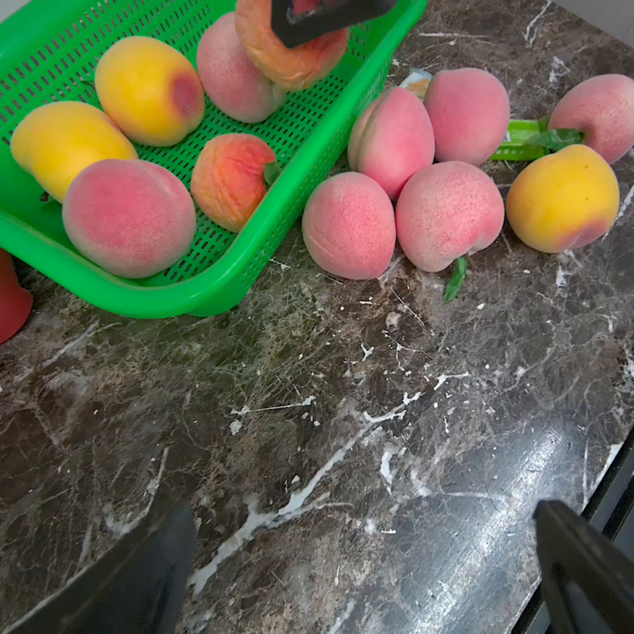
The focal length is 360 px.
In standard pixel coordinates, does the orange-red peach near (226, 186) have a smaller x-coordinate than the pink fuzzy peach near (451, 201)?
yes
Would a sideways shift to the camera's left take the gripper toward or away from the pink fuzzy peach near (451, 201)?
away from
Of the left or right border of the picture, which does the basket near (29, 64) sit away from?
right
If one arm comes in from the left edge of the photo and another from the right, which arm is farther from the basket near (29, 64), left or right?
right
